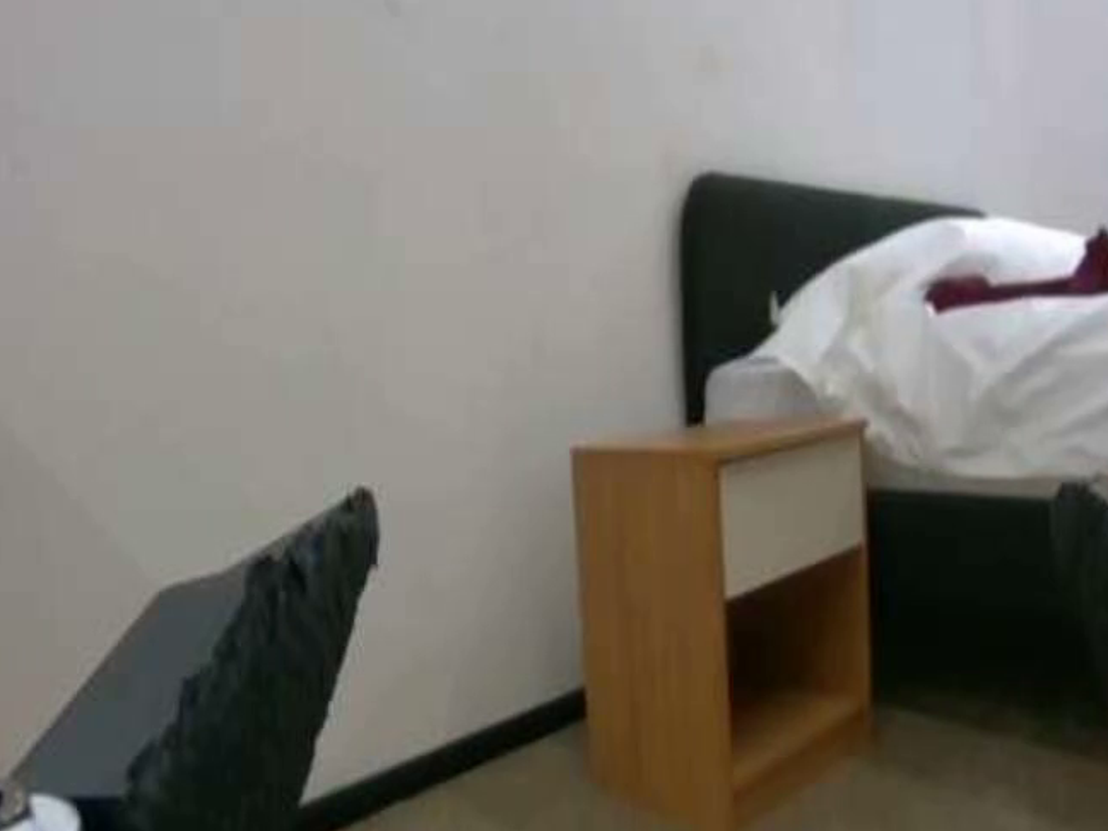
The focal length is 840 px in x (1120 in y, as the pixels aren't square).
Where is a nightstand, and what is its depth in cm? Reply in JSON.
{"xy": [722, 546], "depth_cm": 118.5}
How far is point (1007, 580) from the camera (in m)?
1.38
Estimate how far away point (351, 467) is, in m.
1.36
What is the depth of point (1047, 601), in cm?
133.2
